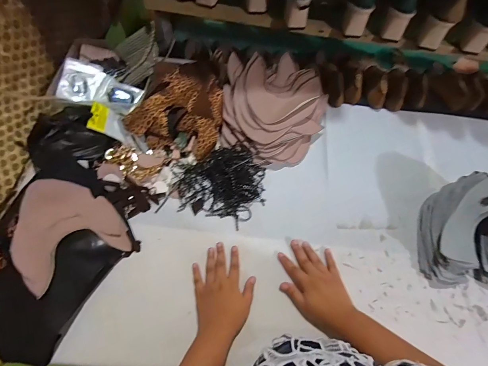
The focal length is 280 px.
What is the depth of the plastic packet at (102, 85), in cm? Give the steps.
Edge pixels: (60, 74), (141, 99)
True size ~ 18.4 cm
Size in the image = sqrt((141 - 60)**2 + (99 - 74)**2) = 85 px
Depth = focal length * true size / size in the image = 280 * 18.4 / 85 = 60.6 cm
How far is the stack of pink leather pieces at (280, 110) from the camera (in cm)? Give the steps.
Edge pixels: (286, 52), (285, 166)
True size ~ 25.8 cm
Size in the image = sqrt((286 - 285)**2 + (166 - 52)**2) = 114 px
Depth = focal length * true size / size in the image = 280 * 25.8 / 114 = 63.4 cm
